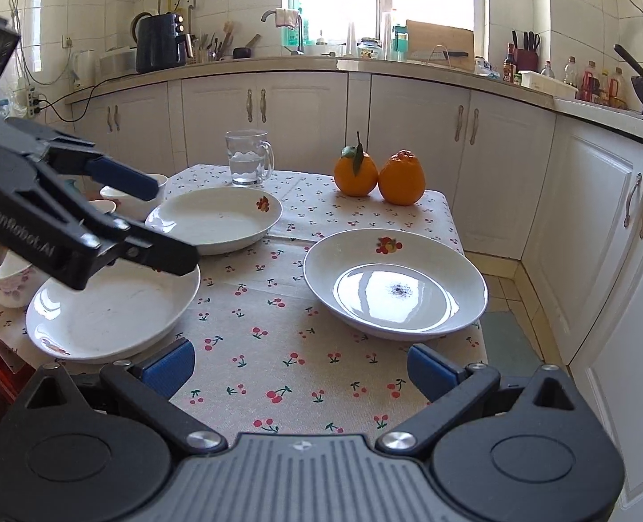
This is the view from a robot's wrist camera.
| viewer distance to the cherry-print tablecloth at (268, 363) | 24.5 cm |
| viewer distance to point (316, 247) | 33.9 cm |
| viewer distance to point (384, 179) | 53.6 cm |
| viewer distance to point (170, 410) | 6.3 cm |
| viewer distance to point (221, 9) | 141.0 cm |
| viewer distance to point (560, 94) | 92.2 cm |
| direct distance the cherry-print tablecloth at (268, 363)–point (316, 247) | 13.7 cm |
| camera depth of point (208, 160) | 141.0 cm |
